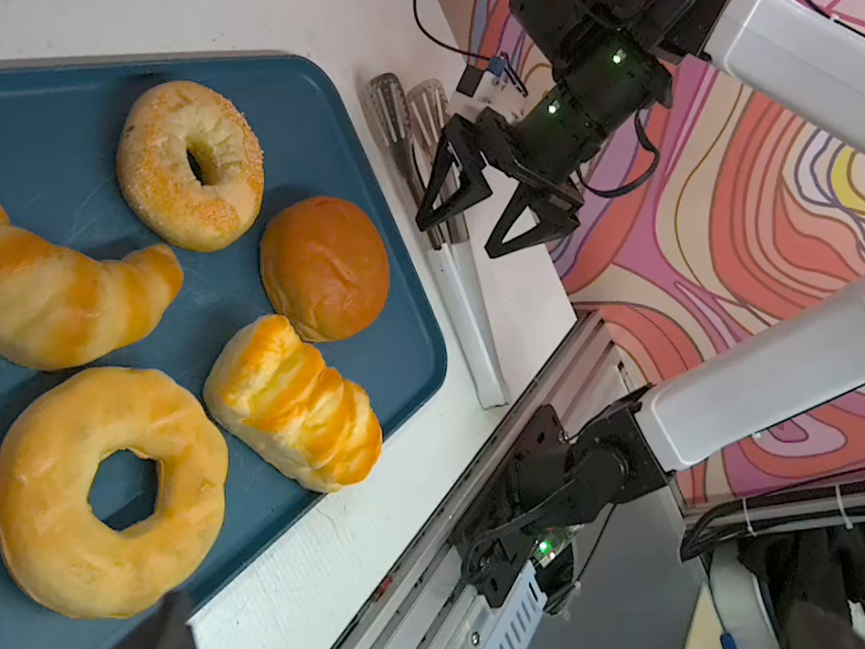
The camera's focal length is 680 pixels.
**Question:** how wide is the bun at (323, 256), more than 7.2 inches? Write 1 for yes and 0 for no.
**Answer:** 0

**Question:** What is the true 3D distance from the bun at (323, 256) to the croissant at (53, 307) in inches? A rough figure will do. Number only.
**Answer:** 7

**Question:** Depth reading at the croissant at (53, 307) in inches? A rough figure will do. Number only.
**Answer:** 12

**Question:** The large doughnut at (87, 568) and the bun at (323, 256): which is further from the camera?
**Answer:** bun

